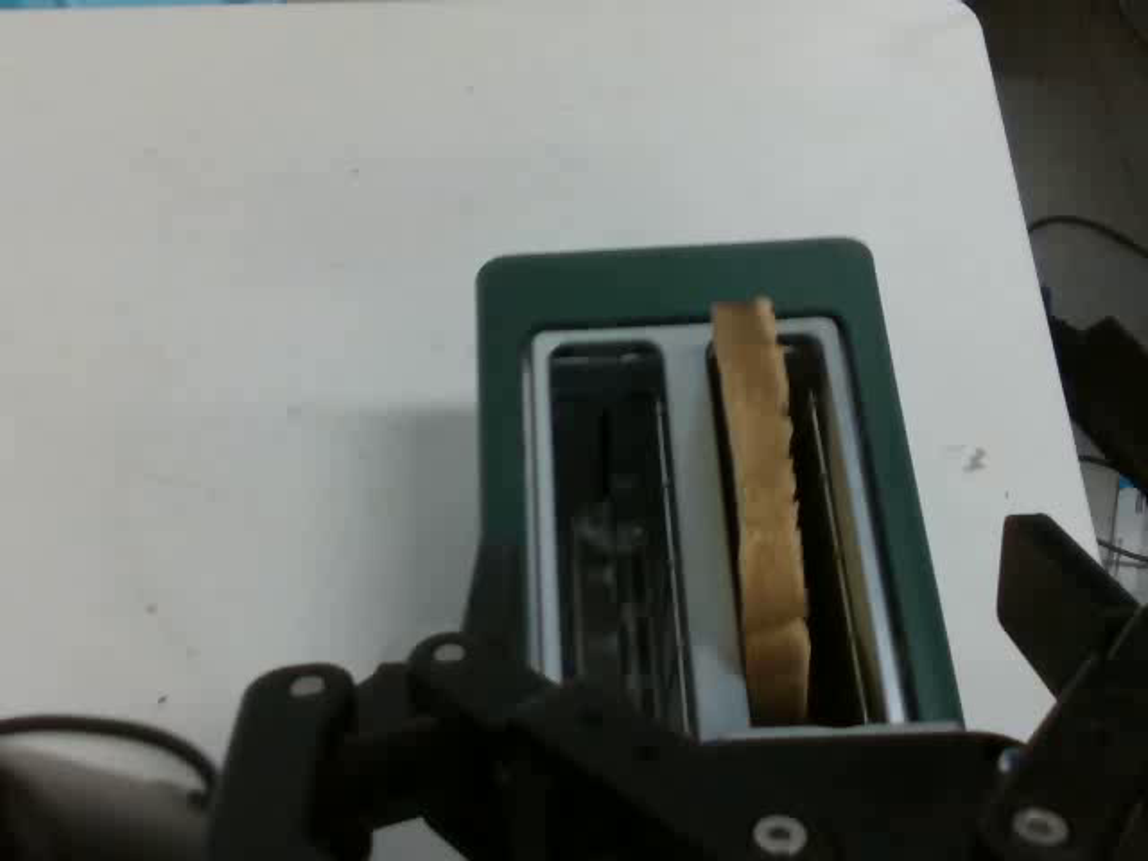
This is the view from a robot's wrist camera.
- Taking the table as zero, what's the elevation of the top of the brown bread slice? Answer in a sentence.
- It reaches 21.8cm.
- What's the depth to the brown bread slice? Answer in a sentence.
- The brown bread slice sits about 26.5cm away.
